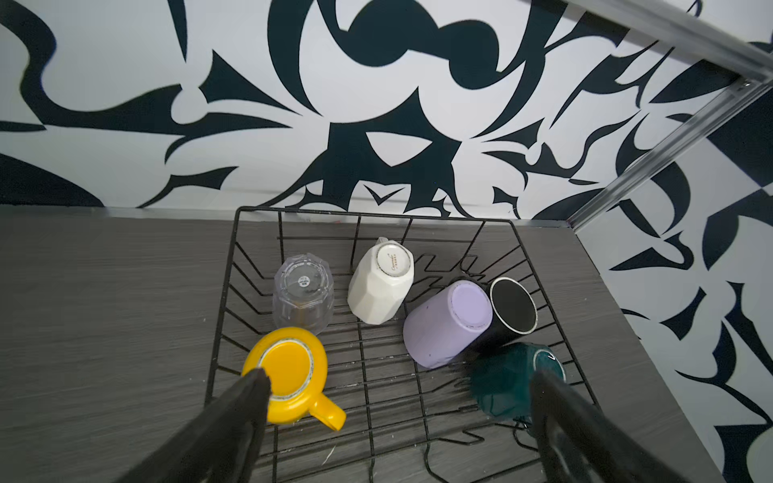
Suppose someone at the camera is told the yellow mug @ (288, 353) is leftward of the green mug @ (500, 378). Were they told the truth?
Yes.

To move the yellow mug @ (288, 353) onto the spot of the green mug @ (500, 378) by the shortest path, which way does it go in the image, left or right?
Right.

